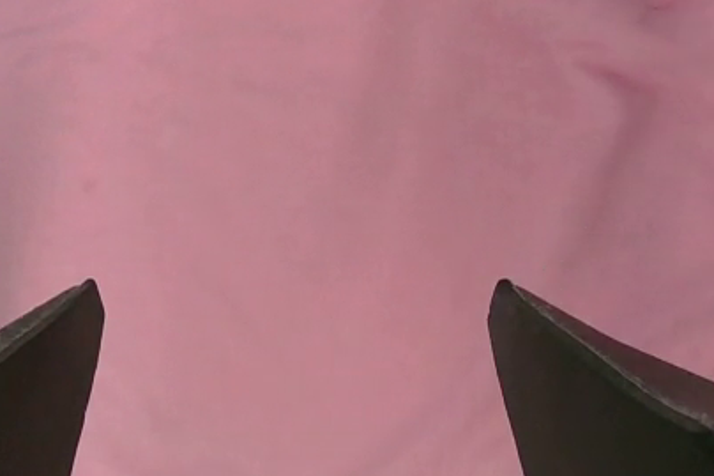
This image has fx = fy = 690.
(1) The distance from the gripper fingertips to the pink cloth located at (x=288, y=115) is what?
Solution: 22 centimeters
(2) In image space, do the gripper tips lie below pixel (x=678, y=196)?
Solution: yes
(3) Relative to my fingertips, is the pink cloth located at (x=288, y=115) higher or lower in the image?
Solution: higher
